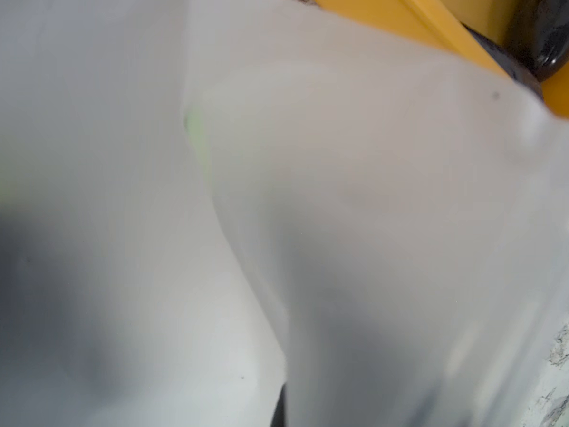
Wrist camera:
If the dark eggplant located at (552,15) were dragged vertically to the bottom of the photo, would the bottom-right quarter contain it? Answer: yes
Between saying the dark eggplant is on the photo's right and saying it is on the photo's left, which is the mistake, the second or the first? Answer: the second
